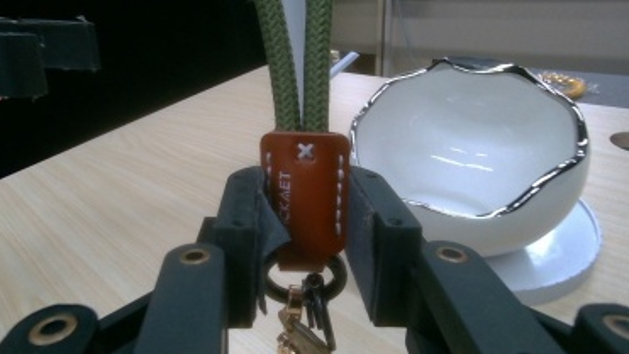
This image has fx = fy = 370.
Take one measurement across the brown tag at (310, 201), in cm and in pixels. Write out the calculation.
Physical size ≈ 1.8 cm
Edges: (270, 201), (346, 201)
Size in pixels = 346 - 270 = 76 px
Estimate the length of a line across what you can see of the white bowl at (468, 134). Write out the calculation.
Physical size ≈ 12.8 cm
Edges: (409, 75), (553, 226)
Size in pixels = √((553 - 409)² + (226 - 75)²) = 209 px
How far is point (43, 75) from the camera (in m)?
0.149
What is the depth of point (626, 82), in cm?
133.3
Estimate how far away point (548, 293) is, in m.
0.213
